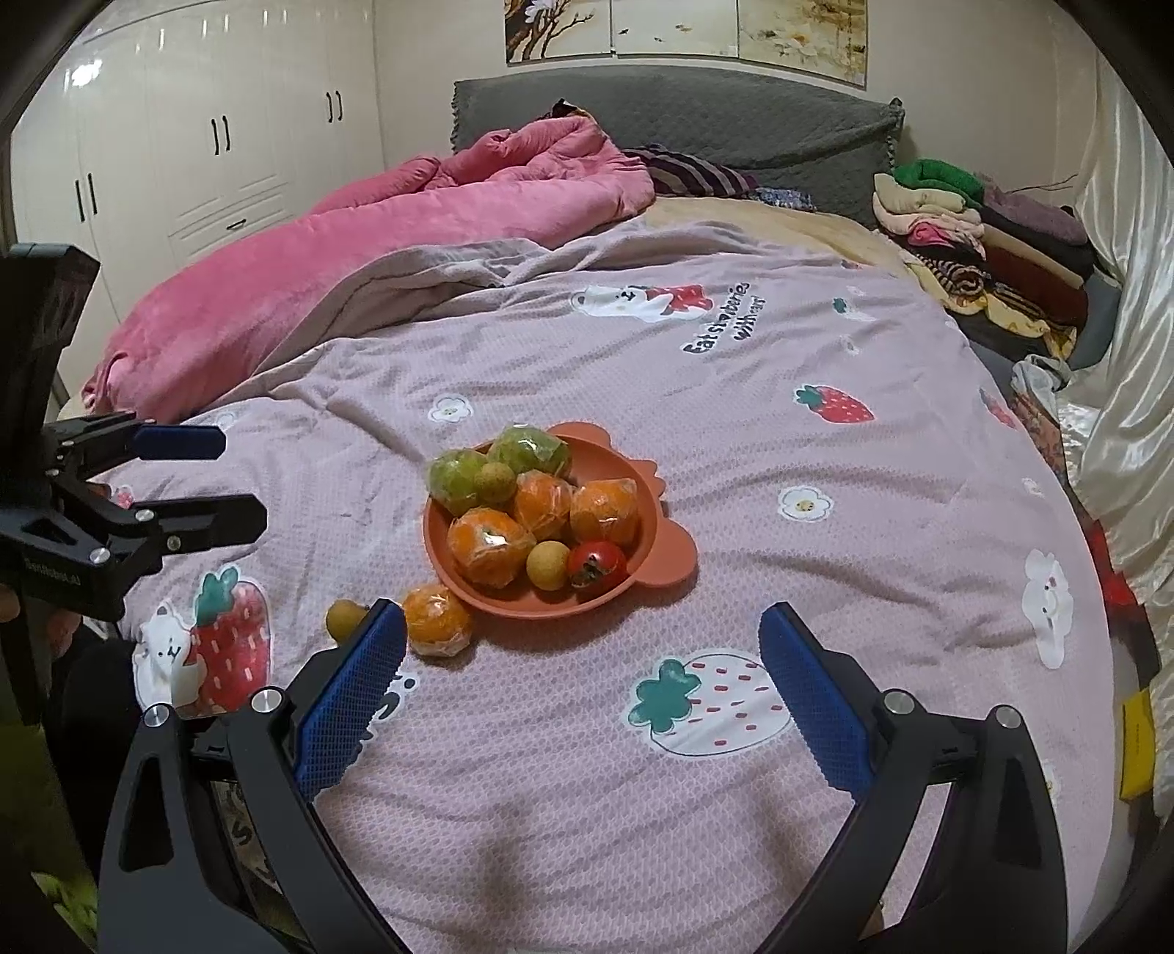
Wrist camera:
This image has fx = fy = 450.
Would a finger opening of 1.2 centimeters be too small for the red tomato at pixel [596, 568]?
yep
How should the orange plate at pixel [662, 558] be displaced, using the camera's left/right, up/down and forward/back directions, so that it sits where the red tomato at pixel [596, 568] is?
3.3 centimeters left, 0.3 centimeters down and 1.1 centimeters back
